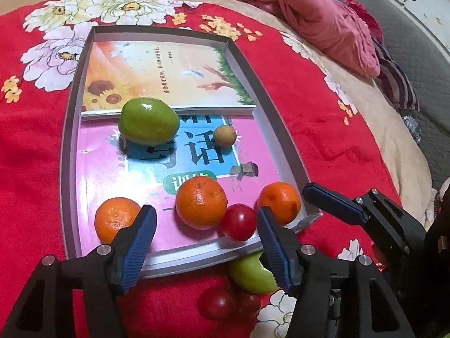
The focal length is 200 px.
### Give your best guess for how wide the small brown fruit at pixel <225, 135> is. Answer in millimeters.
Roughly 24 mm.

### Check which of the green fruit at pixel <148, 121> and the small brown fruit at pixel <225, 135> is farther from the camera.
the small brown fruit

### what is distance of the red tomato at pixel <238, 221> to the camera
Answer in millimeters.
Depth: 153 mm.

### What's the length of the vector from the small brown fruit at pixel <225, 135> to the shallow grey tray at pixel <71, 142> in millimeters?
I get 146 mm.

